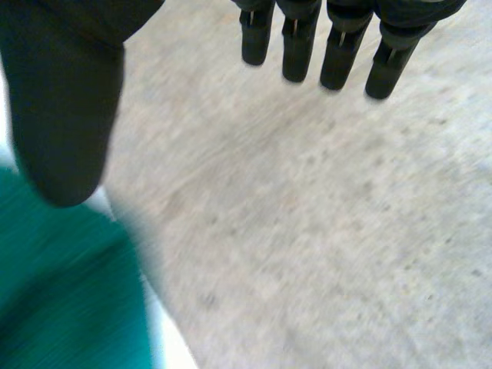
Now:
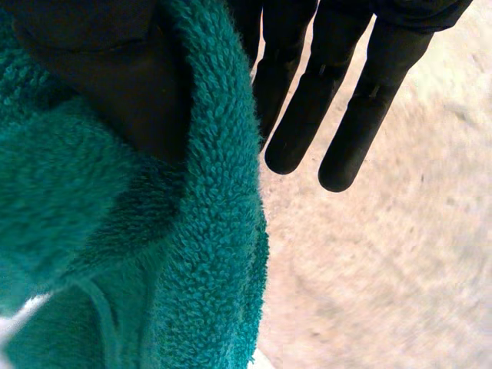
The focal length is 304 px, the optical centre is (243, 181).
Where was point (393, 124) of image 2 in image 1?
[422, 175]
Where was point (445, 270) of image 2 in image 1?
[465, 351]
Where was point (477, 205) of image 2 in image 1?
out of view
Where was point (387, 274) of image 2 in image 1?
[397, 345]
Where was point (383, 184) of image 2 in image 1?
[404, 238]
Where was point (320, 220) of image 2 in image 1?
[327, 265]
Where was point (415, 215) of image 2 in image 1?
[436, 282]
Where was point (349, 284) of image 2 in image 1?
[350, 350]
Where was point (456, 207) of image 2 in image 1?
[482, 280]
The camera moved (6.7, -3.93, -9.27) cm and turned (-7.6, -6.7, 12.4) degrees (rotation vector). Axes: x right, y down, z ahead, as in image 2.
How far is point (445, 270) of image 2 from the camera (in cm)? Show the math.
In image 1: (465, 351)
Lens distortion: small
With the camera's turn undone = (465, 351) rotated by (7.6, 6.7, -12.4) degrees = (540, 260)
Shift in x = 540 - 445 = 95 px
Pixels from centre = 540 - 243 = 297 px
Depth = (focal length * move right - pixels from centre * move ahead) / shift = (304 * 6.7 - 297 * (-9.27)) / 95 = (2036.8 - (-2753.19)) / 95 = 4789.99 / 95 = 50.4 cm
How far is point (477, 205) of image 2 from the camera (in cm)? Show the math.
In image 1: out of view, so can't triangulate
Depth by eye: about 49.6 cm
